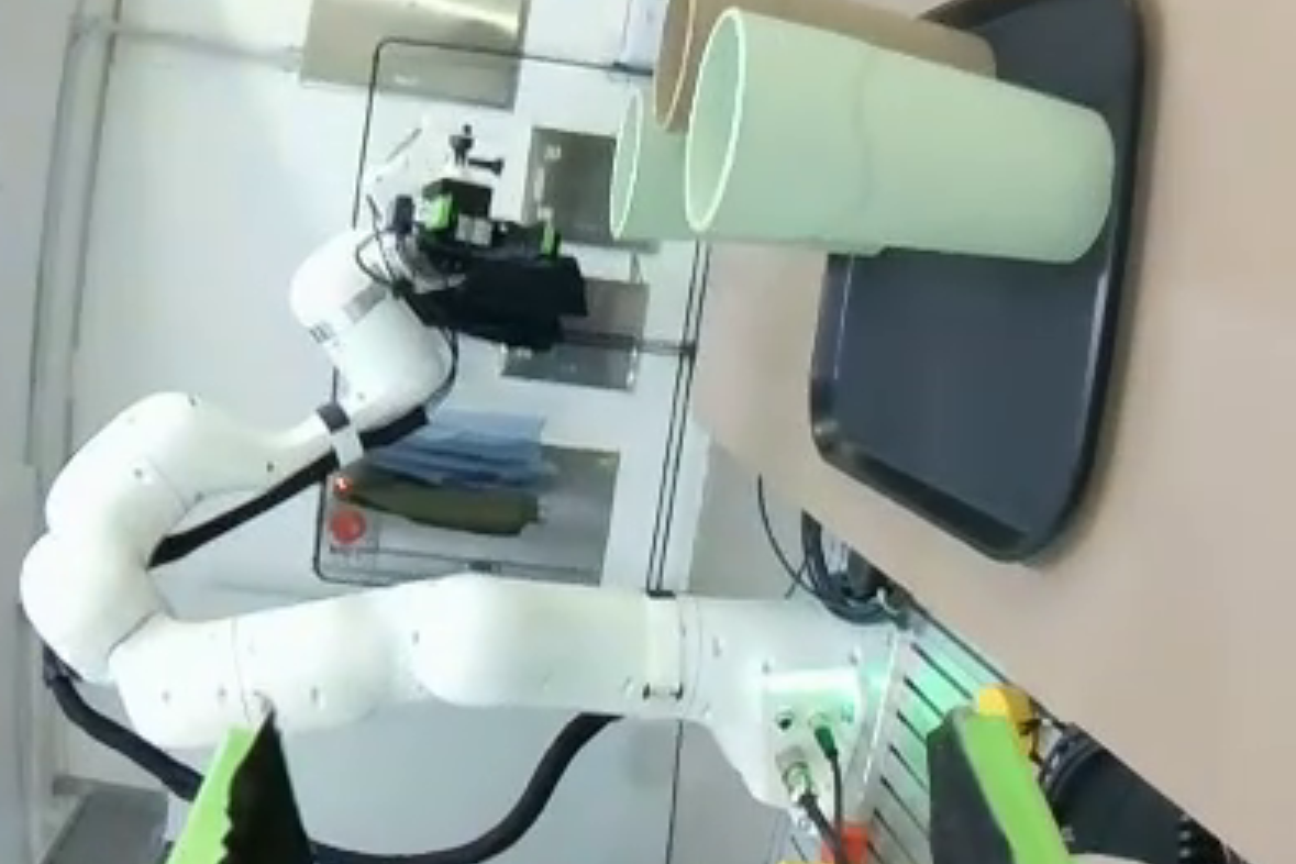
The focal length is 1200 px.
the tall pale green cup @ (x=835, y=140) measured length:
17.1 cm.
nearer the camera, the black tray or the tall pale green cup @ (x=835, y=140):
The tall pale green cup.
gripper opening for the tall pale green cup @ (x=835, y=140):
7.3 cm.
